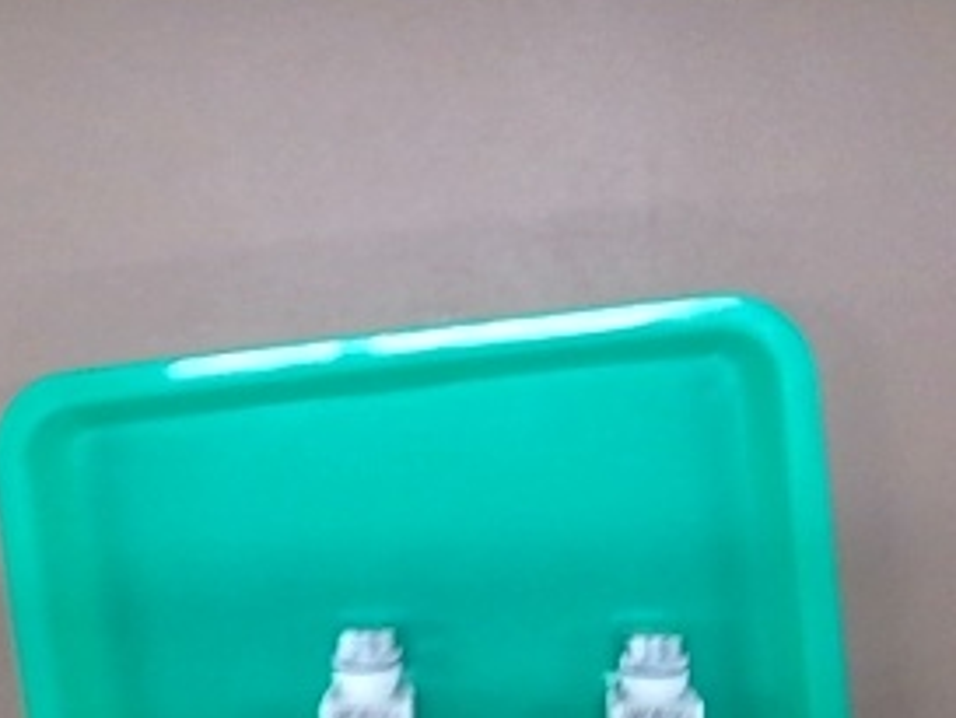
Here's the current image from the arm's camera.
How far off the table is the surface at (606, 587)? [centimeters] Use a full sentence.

Measured up from the table, the surface at (606, 587) is at 0.0 centimeters.

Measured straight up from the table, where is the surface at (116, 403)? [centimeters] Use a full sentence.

Measured up from the table, the surface at (116, 403) is at 1.9 centimeters.

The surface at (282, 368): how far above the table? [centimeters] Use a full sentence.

The surface at (282, 368) is 2.2 centimeters above the table.

